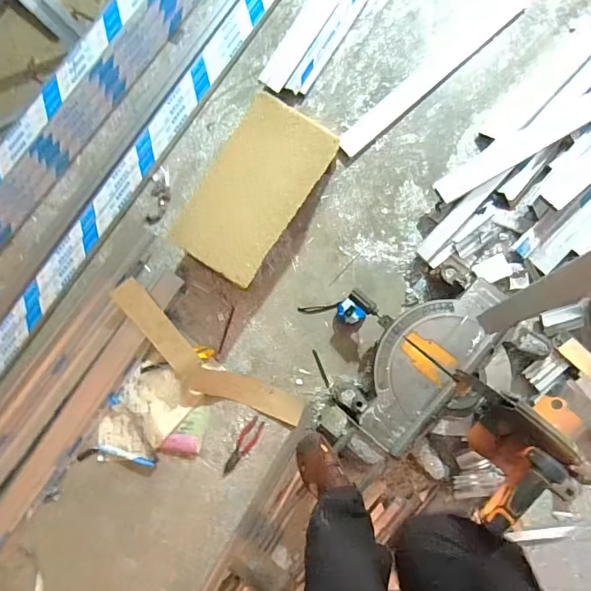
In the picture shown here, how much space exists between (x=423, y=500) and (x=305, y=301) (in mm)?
626

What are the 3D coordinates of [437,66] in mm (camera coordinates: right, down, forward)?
(421, -677, 1307)

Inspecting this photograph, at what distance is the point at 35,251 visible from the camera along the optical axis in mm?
1344

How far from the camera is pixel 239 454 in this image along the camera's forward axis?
4.017 feet

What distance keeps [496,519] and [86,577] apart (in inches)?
44.77

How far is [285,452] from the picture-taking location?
1220mm

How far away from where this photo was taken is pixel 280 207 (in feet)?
3.66

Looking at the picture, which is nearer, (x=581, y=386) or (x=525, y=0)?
(x=581, y=386)

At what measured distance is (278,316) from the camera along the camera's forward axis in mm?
1263

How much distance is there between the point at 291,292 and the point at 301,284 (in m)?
0.04

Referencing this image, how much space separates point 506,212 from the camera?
1210 mm

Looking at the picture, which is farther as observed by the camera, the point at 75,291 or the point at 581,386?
the point at 75,291

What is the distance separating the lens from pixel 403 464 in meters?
1.20

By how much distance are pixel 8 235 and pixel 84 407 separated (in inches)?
22.00

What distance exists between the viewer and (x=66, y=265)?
1.28 meters

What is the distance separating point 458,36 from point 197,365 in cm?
122.9

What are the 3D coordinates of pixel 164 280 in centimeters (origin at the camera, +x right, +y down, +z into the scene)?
(-36.3, -4.2, 122.5)

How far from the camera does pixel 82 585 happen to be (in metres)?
1.23

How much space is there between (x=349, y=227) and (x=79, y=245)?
2.582 ft

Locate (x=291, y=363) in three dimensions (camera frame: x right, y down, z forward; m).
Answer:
(-0.012, 0.191, 1.249)
